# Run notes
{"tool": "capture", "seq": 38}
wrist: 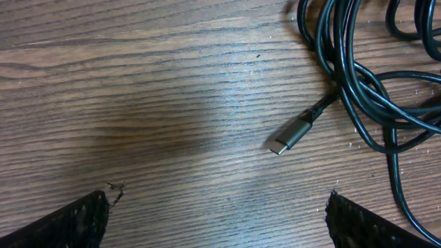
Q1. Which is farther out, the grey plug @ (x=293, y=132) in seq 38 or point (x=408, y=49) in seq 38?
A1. point (x=408, y=49) in seq 38

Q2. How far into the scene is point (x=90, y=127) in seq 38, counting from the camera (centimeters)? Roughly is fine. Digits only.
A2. 14

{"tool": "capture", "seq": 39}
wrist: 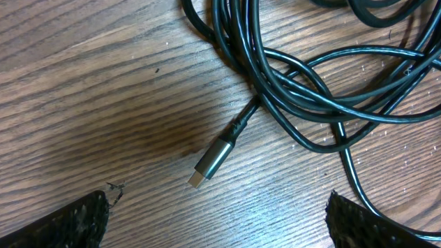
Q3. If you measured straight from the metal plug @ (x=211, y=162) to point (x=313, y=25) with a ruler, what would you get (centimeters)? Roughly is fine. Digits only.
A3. 9

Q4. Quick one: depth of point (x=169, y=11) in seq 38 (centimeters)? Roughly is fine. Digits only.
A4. 14

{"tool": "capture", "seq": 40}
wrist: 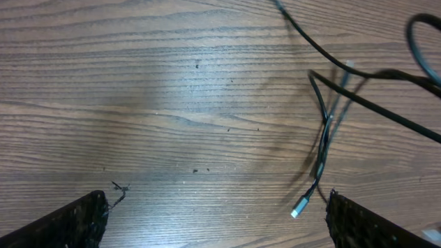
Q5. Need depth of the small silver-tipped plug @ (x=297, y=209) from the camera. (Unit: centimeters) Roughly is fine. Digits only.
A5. 32

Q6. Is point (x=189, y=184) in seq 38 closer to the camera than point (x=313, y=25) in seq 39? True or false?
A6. false

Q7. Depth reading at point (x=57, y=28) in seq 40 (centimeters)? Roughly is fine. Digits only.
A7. 22

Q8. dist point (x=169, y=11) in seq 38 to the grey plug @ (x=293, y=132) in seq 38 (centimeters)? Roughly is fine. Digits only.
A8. 11

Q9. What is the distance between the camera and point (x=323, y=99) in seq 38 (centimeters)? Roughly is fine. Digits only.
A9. 15

